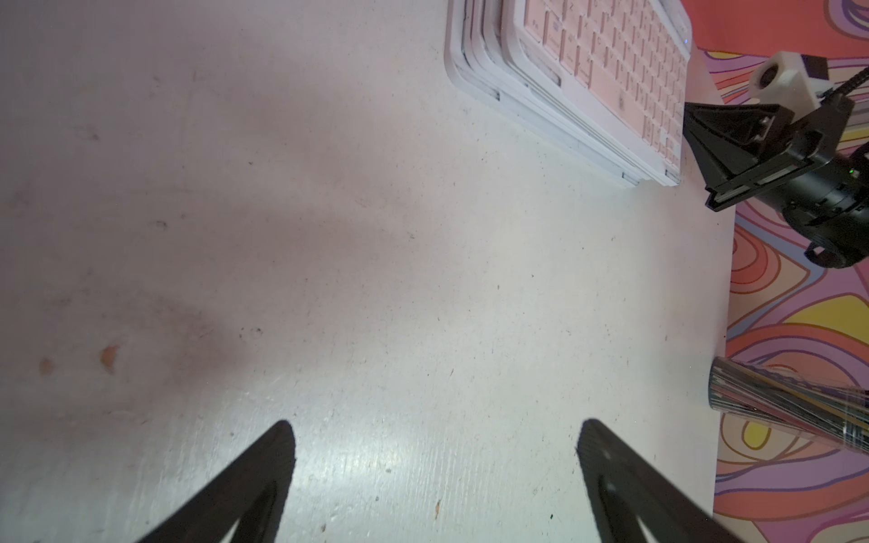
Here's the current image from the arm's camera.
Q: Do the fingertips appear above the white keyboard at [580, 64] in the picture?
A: No.
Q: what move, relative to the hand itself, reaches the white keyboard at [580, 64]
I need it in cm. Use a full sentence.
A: I can touch the white keyboard with my fingertips by moving 9.0cm right, 10.8cm up and 15.9cm forward.
